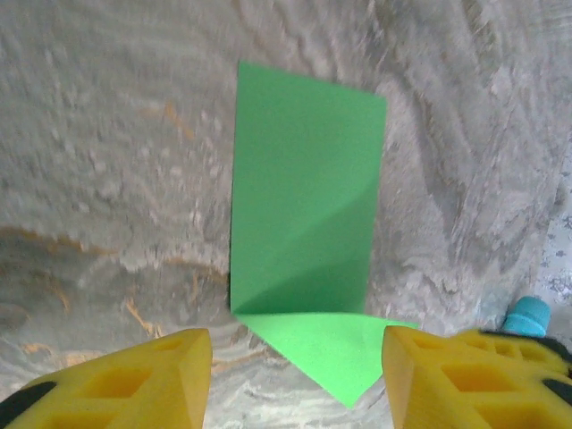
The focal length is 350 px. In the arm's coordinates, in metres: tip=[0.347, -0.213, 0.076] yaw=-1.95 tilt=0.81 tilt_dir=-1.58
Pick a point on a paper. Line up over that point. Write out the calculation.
Paper: pixel (304, 206)
Going straight down, the gripper lands at: (188, 286)
Error right in the picture ≈ 0.061 m
Error up in the picture ≈ 0.024 m
Picture right, in the arm's axes = (cos(yaw), sin(yaw)) = (cos(-1.95), sin(-1.95)) = (-0.370, -0.929)
Picture up, in the arm's axes = (-sin(yaw), cos(yaw)) = (0.929, -0.370)
Move = error right × picture right + error up × picture up = 0.061 × (-0.370, -0.929) + 0.024 × (0.929, -0.370) = (0.000, -0.066) m
New position = tip + move = (0.347, -0.213) + (0.000, -0.066) = (0.347, -0.279) m
Length of the move = √(0.000² + (-0.066)²) = 0.066 m
Lined up to begin with (within 0.02 m)? 0.066 ≥ 0.02, so no
